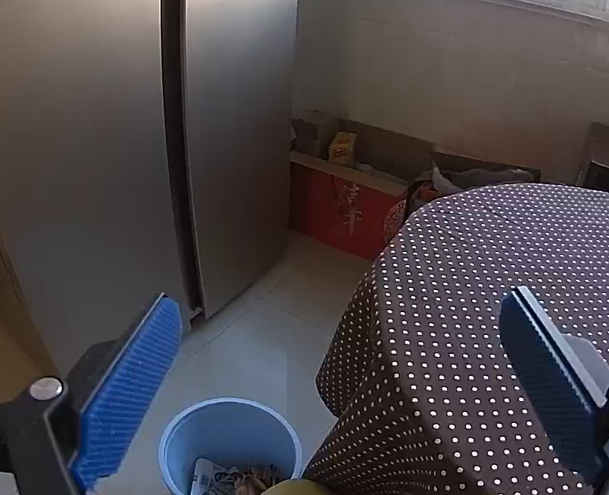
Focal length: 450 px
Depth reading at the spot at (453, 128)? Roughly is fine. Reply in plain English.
I'd say 1.5 m.
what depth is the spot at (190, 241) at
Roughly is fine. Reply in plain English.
1.2 m or so.
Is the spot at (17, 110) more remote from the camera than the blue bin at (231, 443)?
nope
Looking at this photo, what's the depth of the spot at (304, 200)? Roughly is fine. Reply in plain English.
That's 1.7 m.
